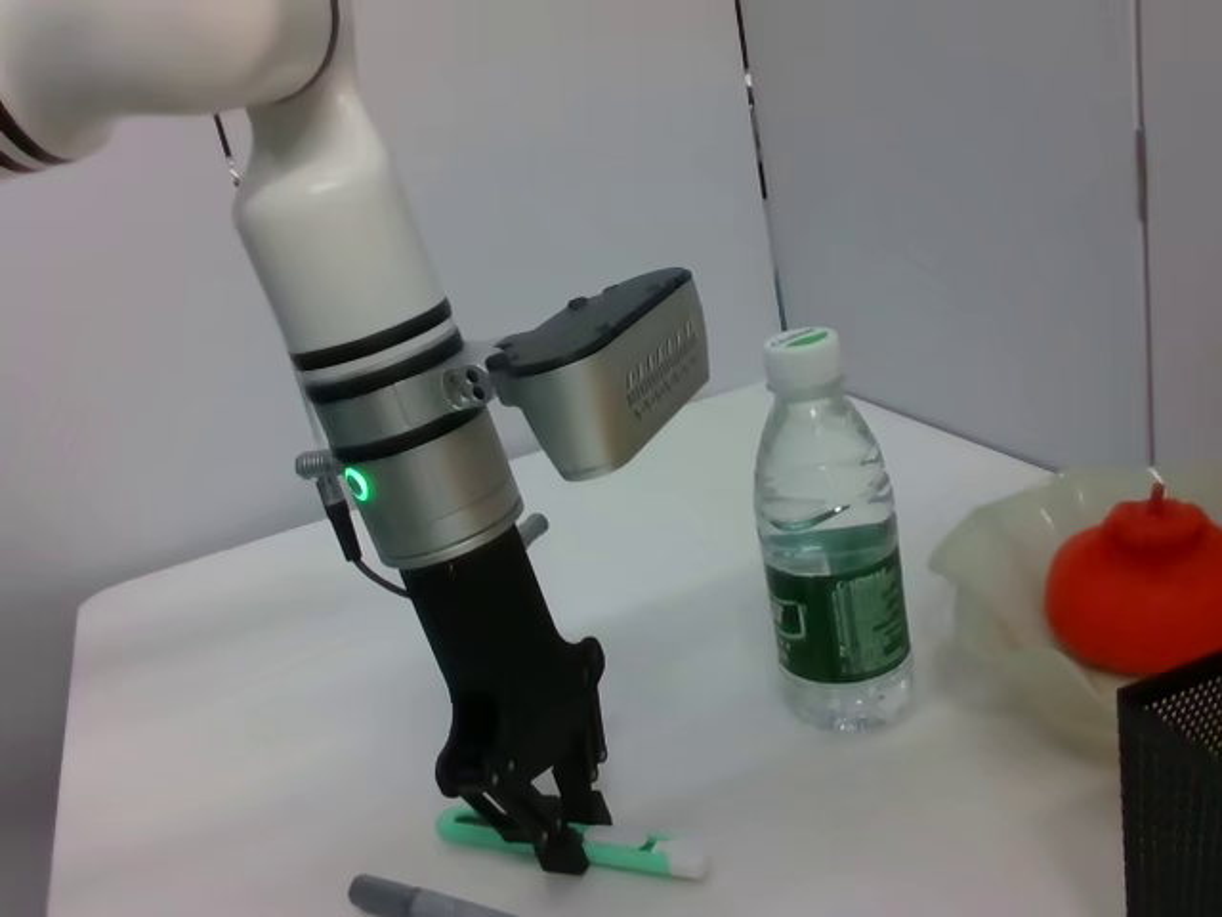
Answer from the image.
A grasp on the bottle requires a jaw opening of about 57 mm.
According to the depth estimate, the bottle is 482 mm from the camera.
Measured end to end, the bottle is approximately 178 mm.
